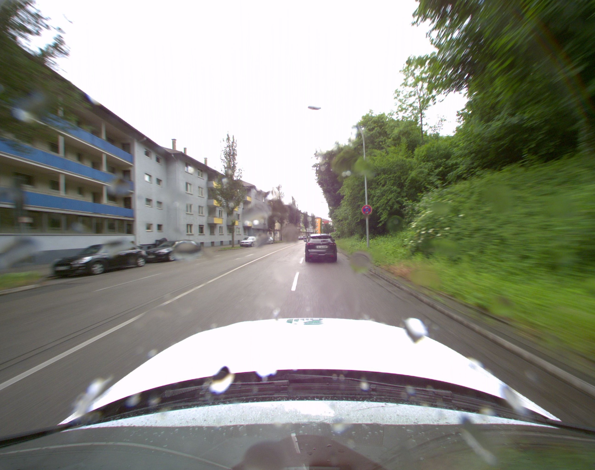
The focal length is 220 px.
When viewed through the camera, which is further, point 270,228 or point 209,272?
point 270,228

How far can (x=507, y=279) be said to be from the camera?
4255 millimetres

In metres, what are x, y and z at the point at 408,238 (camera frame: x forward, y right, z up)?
(9.19, 4.43, -0.19)

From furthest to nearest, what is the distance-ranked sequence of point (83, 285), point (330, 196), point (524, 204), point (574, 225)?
point (330, 196)
point (83, 285)
point (524, 204)
point (574, 225)

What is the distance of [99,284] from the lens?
7834 mm

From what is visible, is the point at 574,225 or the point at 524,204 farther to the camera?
the point at 524,204

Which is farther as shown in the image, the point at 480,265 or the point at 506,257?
the point at 480,265

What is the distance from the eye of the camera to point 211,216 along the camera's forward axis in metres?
35.9

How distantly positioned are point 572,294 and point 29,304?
36.6 feet

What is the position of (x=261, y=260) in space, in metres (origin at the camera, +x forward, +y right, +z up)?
(13.40, -2.43, -1.62)

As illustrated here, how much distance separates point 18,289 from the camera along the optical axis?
284 inches

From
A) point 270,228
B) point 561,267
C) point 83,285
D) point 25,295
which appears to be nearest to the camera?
point 561,267

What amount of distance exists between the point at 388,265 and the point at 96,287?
33.0 ft

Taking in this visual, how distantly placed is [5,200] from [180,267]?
10.1m

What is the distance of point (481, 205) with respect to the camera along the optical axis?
7284 millimetres

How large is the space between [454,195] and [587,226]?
26.5 feet

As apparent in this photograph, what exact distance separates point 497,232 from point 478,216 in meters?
2.10

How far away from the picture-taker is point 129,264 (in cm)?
1202

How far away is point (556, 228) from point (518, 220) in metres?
1.25

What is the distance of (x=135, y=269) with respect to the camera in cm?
1189

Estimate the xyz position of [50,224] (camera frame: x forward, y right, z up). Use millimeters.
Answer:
(15247, -17205, 608)

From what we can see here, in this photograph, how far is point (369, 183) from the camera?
19.6 meters

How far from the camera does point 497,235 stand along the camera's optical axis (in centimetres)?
597
